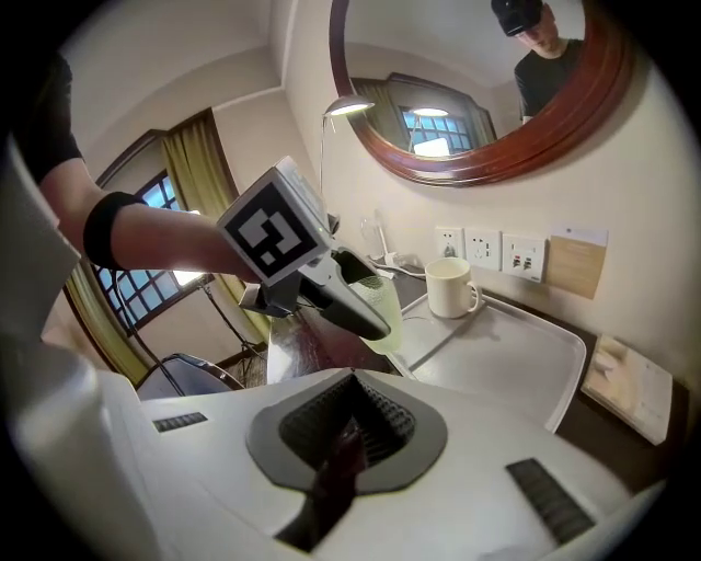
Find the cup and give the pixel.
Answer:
(387, 309)

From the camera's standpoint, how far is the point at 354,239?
1.045 meters

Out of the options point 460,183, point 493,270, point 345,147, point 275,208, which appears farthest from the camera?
point 345,147

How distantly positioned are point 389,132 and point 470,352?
0.575 metres

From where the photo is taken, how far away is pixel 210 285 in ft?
3.903

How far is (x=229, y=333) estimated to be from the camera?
1.398 m

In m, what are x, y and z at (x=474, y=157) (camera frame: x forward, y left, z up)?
(0.221, -0.227, 0.234)

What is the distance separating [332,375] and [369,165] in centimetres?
69.0

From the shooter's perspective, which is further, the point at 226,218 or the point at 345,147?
the point at 345,147

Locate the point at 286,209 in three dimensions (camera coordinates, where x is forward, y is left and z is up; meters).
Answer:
(0.096, 0.042, 0.046)

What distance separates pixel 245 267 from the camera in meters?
0.162

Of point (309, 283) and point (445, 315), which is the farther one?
point (445, 315)

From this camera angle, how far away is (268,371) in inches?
13.73

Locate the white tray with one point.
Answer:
[515, 352]

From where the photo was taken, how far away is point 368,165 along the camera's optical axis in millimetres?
562

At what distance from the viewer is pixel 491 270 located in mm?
317

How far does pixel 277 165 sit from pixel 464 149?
1.177ft

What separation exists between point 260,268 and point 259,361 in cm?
176.6

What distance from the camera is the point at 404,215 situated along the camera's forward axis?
0.524 meters
